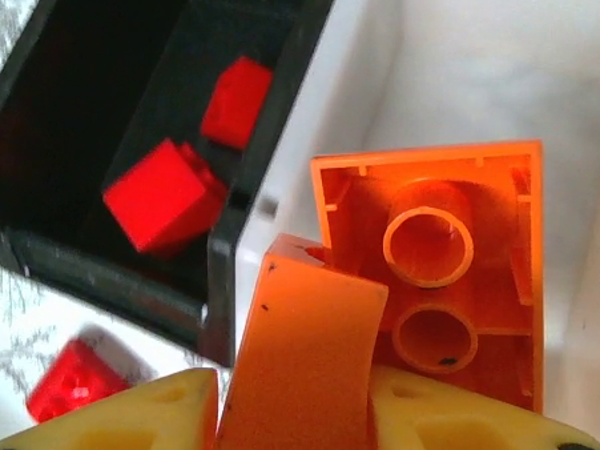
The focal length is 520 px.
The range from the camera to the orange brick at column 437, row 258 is 9.3 centimeters.
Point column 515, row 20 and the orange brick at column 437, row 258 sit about 16.1 centimeters from each other.
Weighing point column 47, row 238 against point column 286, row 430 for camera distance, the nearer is point column 286, row 430.
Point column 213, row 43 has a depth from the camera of 26.7 centimeters.
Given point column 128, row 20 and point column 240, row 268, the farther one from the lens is point column 128, row 20.
